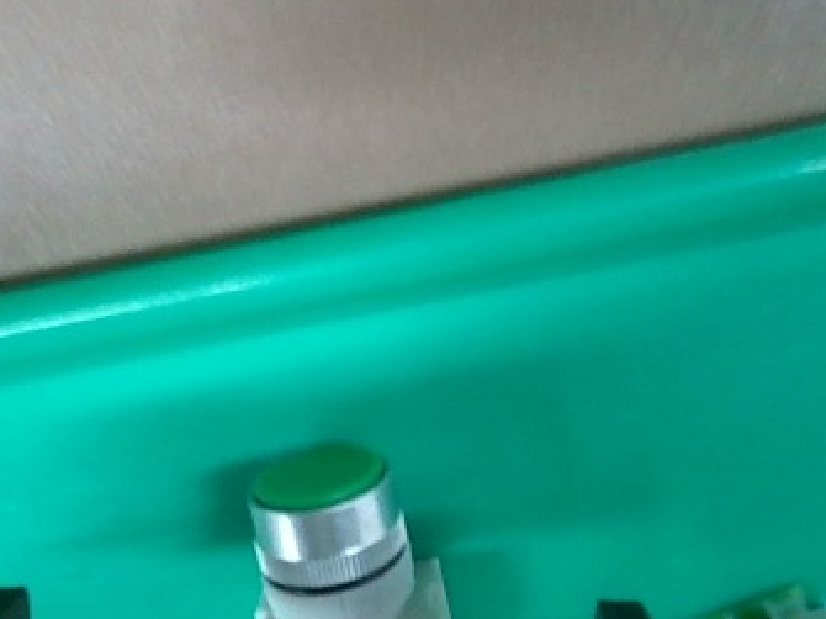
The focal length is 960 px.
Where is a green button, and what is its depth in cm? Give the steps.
Location: (324, 477)
Edge pixels: (254, 499), (380, 457)
Size in pixels = sqrt((380 - 254)^2 + (499 - 457)^2) = 133 px
True size: about 2.5 cm
Distance from the camera = focal length * true size / size in pixels = 960 * 2.5 / 133 = 18.0 cm
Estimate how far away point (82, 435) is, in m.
0.187
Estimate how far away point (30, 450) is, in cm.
18.7
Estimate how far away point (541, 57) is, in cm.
16.9
